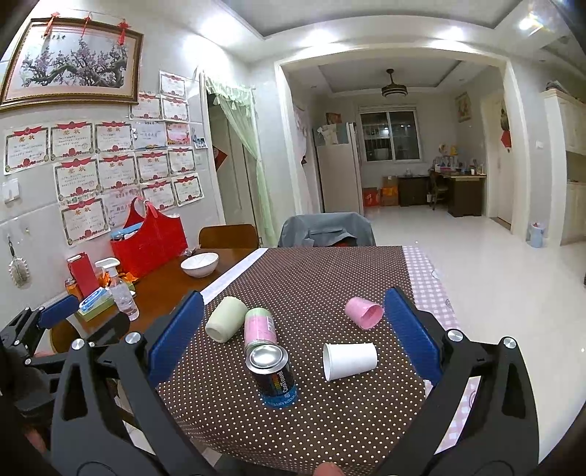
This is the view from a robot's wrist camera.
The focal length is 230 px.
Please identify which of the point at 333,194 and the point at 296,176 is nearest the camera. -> point at 296,176
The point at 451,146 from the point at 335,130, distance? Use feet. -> 9.3
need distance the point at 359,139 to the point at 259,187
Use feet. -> 10.6
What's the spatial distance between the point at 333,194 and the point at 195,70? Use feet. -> 10.3
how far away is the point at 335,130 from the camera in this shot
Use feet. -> 12.2
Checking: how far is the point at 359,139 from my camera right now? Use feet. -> 15.6
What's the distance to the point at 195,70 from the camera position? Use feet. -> 4.8
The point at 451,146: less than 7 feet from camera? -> nope
